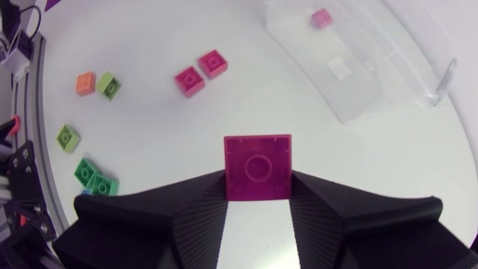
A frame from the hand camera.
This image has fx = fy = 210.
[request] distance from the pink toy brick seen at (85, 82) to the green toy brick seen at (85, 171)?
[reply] 0.140 m.
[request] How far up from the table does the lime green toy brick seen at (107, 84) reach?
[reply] 0.031 m.
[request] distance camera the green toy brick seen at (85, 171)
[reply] 0.212 m.
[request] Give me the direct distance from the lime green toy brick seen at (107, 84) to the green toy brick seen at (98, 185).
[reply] 0.142 m.
